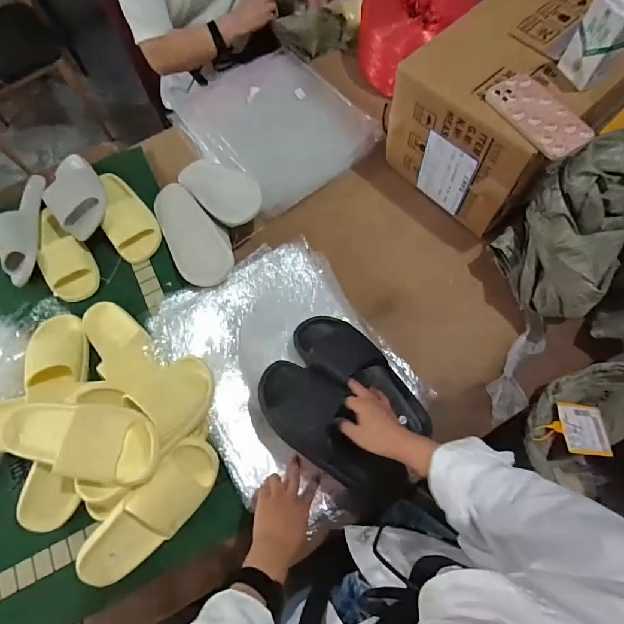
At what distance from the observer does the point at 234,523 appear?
642 mm

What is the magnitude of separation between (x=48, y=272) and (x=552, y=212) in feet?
3.007

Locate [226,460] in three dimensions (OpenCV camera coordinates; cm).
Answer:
(-13.9, 24.1, 61.7)

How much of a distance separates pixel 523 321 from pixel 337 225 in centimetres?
39.6

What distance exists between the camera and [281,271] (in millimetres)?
719

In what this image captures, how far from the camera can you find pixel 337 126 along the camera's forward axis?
860 mm

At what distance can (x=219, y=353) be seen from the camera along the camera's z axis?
68.0 cm

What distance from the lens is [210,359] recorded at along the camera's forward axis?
0.673 meters

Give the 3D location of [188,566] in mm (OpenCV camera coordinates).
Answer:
(-203, 417, 621)

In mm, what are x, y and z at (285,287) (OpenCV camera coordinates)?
(-49, -44, 711)

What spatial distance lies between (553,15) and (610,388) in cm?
63.4

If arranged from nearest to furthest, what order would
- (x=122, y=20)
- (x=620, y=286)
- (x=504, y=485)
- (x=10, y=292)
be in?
(x=504, y=485)
(x=620, y=286)
(x=10, y=292)
(x=122, y=20)

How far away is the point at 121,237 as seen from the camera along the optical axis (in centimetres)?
78.6

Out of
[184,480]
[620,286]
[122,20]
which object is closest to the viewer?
[184,480]

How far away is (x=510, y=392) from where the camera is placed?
671mm

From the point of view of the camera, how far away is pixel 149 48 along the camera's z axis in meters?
0.954

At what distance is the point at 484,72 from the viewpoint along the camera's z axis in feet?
2.051

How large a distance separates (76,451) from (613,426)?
0.870 m

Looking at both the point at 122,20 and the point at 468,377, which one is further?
the point at 122,20

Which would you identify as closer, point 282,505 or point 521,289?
point 282,505

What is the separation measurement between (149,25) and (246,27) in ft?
0.747

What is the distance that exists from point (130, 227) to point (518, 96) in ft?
2.397

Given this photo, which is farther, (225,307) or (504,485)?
(225,307)
